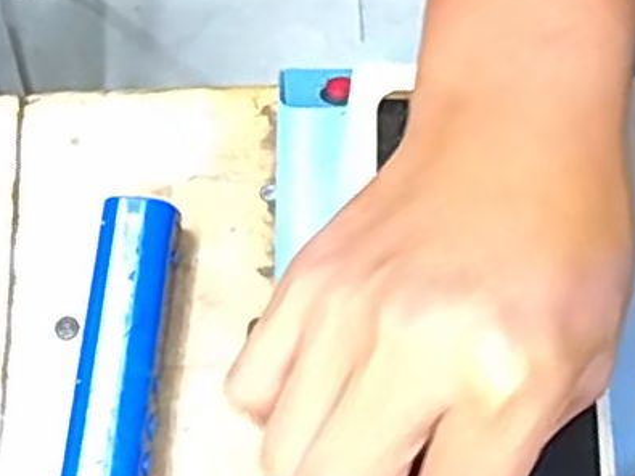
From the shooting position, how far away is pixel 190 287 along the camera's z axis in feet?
1.470

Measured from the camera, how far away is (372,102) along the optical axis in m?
0.335

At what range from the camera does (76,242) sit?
45.6 cm

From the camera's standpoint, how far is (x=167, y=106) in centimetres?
47.4

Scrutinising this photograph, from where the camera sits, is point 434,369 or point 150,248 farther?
point 150,248

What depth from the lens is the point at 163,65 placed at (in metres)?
1.249

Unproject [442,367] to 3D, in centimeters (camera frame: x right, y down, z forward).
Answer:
(2.9, 3.0, 22.8)

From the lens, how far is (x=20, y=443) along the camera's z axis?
16.65 inches

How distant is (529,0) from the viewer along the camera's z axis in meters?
0.265

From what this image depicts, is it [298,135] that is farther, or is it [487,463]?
[298,135]

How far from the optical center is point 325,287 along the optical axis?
25.3cm

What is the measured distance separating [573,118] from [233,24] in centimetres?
105.4

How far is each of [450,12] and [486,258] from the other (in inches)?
3.06

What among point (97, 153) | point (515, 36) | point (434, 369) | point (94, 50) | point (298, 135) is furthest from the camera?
point (94, 50)

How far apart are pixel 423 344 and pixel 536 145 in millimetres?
63

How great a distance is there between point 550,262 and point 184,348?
23.8cm

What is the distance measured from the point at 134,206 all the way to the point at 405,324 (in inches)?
8.81

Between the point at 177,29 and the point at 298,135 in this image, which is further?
the point at 177,29

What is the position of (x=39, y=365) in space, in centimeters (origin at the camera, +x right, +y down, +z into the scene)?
(-12.4, 5.7, 43.5)

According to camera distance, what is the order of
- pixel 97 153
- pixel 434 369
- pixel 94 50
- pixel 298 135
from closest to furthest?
pixel 434 369, pixel 298 135, pixel 97 153, pixel 94 50

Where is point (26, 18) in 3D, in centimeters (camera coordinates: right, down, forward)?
(-35.8, -27.0, 121.4)

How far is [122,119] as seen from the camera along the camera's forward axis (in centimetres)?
47.0
